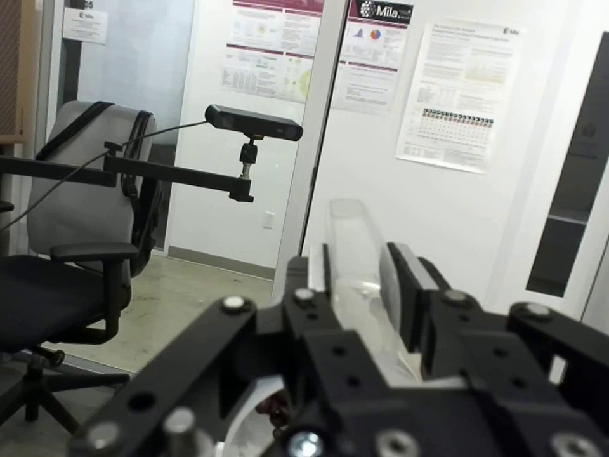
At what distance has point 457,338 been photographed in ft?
0.382

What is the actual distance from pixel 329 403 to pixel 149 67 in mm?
2920

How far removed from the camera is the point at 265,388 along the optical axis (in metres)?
0.121

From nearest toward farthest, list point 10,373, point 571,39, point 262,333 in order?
point 262,333 < point 10,373 < point 571,39

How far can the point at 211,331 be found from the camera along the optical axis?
0.109m

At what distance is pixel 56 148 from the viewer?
5.859 ft

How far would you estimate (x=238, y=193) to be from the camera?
907mm

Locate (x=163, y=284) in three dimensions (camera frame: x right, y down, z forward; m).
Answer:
(-0.920, 0.362, 2.964)

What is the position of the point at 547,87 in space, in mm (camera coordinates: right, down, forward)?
(979, -569, 1971)

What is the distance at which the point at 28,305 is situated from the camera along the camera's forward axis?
47.64 inches

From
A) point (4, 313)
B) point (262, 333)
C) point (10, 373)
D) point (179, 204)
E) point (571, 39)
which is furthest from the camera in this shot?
point (179, 204)

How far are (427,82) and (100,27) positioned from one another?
5.772 feet

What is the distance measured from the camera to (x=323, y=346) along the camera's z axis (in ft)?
0.329

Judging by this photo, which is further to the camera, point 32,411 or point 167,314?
point 167,314

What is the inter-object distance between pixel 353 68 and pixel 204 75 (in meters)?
1.125

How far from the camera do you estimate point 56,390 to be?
1.452m

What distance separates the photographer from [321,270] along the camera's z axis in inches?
5.91

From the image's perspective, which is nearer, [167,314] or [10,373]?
[10,373]

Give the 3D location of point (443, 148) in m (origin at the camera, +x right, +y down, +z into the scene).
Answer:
(0.587, -0.338, 2.031)

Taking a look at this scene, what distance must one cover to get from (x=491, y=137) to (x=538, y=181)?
26.4 centimetres

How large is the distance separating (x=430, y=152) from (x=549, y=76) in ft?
1.765

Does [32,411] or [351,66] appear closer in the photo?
[32,411]

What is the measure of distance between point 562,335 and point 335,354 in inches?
2.43
